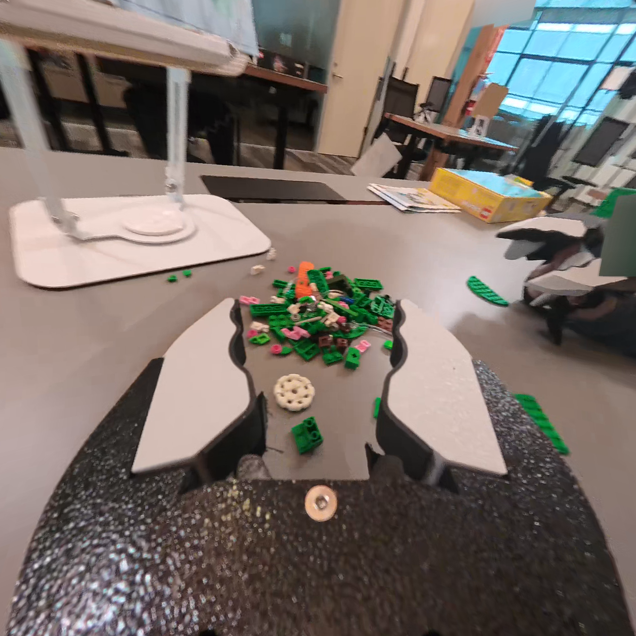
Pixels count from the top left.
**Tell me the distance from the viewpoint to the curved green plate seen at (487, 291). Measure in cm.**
It's roughly 36.2 cm from the lens.

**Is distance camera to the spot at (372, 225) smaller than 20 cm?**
No.

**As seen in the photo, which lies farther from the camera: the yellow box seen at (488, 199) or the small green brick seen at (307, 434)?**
The yellow box.

